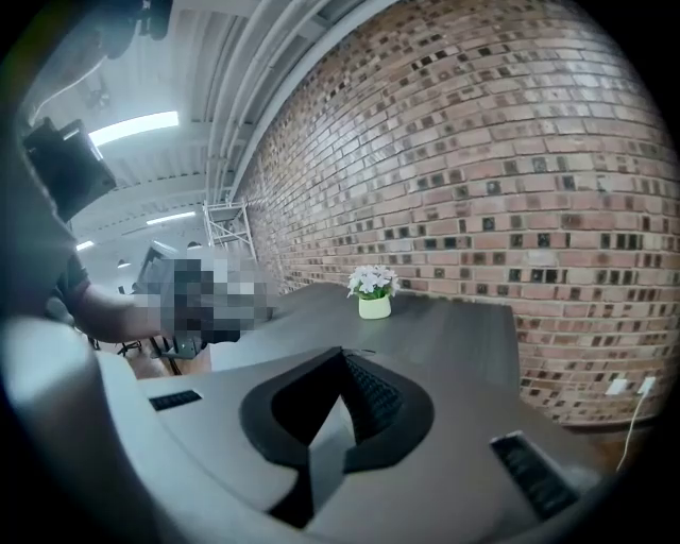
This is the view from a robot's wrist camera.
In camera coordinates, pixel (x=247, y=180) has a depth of 1.984 metres.
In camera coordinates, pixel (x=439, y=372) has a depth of 0.294 metres.
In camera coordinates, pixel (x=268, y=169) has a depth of 1.425 metres.
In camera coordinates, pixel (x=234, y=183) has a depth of 2.598 metres.
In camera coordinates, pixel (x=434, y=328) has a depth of 0.450 metres.
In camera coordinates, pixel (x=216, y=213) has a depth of 2.058 metres.
